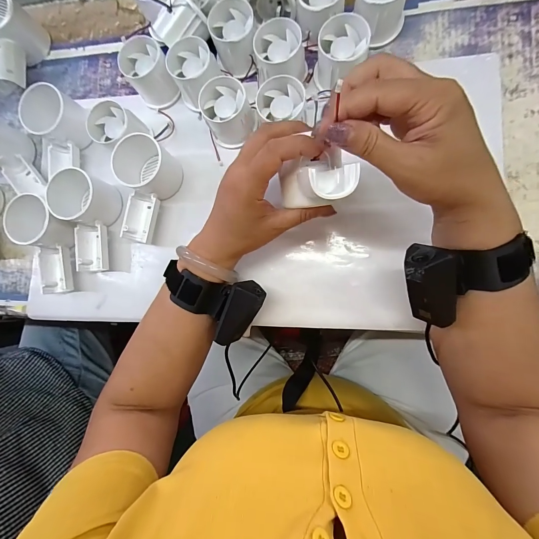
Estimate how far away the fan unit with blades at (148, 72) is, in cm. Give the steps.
Opposite edges: (127, 40), (171, 105)
Physical size ≈ 9.5 cm
Size in the image = √((171 - 127)² + (105 - 40)²) = 78 px
Focal length ≈ 290 px
Depth = focal length × physical size / size in the image = 290 × 9.5 / 78 = 35.3 cm
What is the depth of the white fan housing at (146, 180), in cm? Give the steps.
Opposite edges: (135, 133), (150, 243)
Physical size ≈ 12.9 cm
Size in the image = √((150 - 135)² + (243 - 133)²) = 111 px
Depth = focal length × physical size / size in the image = 290 × 12.9 / 111 = 33.7 cm
